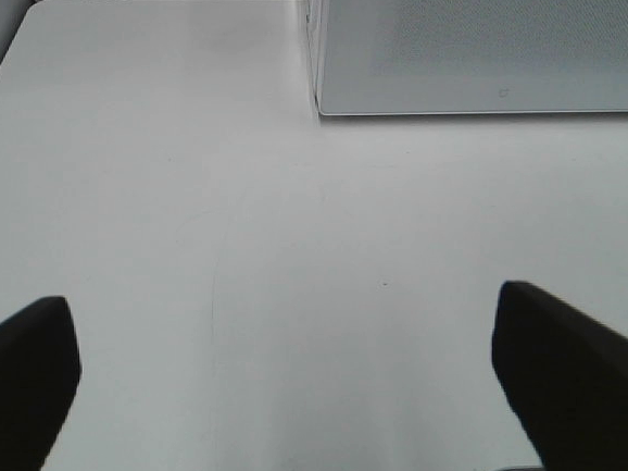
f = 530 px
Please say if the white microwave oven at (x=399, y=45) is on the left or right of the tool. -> right
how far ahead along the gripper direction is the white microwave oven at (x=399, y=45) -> about 0.380 metres
